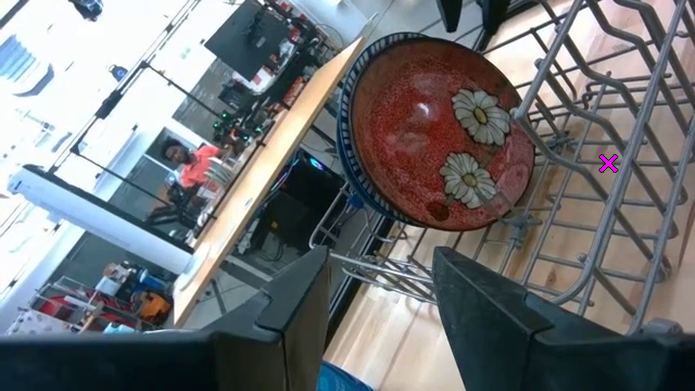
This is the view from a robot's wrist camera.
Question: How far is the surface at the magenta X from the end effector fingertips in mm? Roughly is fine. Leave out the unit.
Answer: 321

